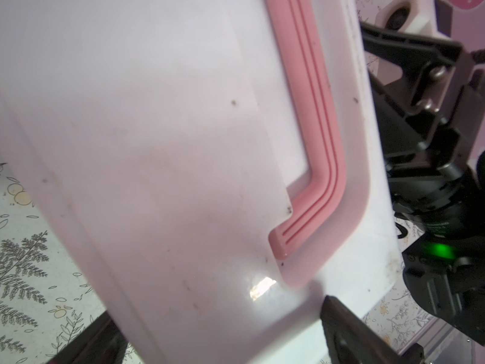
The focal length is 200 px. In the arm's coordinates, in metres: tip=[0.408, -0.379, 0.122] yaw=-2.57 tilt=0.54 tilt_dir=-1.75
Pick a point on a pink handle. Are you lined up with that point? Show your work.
Pink handle: at (296, 18)
Going straight down, the gripper lands at: (227, 306)
Offset right in the picture ≈ 0.019 m
Offset up in the picture ≈ 0.109 m
Picture right, in the arm's axes = (cos(yaw), sin(yaw)) = (cos(-2.57), sin(-2.57)) = (-0.841, -0.541)
Picture up, in the arm's axes = (-sin(yaw), cos(yaw)) = (0.541, -0.841)
Move = offset right * picture right + offset up * picture up = 0.019 * (-0.841, -0.541) + 0.109 * (0.541, -0.841) = (0.043, -0.102) m
Goal = tip + move = (0.408, -0.379) + (0.043, -0.102) = (0.451, -0.481) m
Distance to move = sqrt(0.043^2 + (-0.102)^2) = 0.111 m
Lined up (within 0.02 m)? 0.111 >= 0.02, so no
